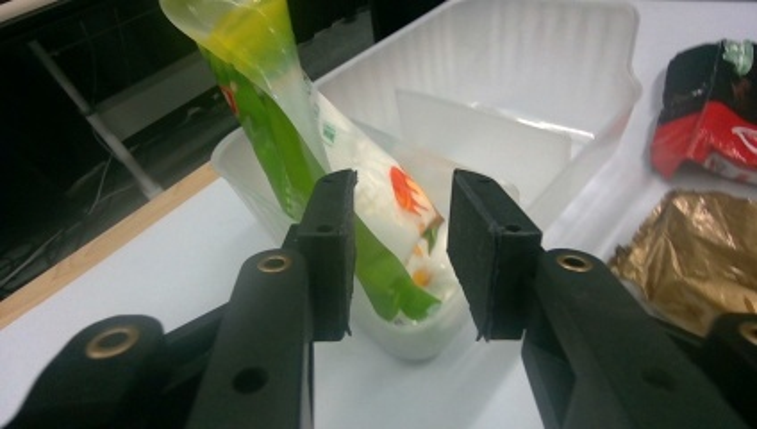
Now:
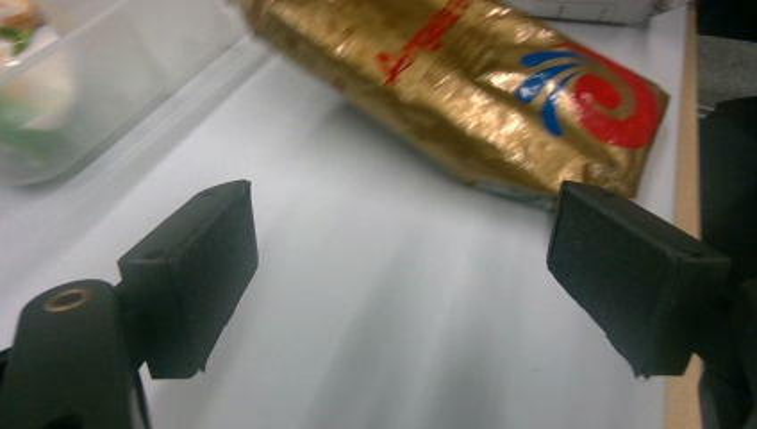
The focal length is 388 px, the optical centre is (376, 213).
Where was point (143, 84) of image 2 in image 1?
hidden
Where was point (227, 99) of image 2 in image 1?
hidden
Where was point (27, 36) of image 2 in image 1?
[435, 233]
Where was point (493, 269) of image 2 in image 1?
out of view
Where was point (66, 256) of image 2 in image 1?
out of view
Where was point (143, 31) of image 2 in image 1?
hidden
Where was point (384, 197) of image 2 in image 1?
out of view
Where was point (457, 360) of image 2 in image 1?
out of view
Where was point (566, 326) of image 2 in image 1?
out of view
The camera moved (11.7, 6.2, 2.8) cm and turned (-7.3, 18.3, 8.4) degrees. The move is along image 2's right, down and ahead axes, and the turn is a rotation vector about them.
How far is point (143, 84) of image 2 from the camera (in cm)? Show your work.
In image 1: hidden, so can't triangulate
Depth by eye ≈ 19.1 cm
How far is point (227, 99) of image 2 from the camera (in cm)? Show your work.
In image 1: hidden, so can't triangulate
Depth by eye ≈ 21.0 cm
